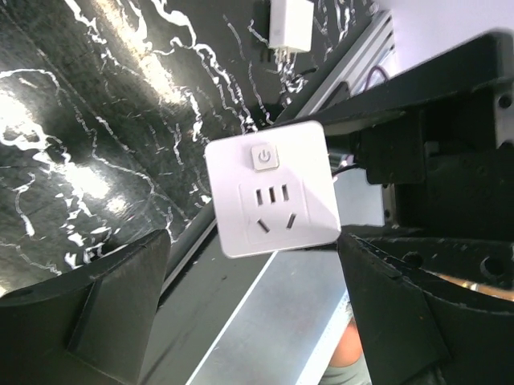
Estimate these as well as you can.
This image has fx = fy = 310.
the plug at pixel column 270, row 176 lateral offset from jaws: right: 0.008 m
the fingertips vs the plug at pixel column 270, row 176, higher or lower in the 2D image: lower
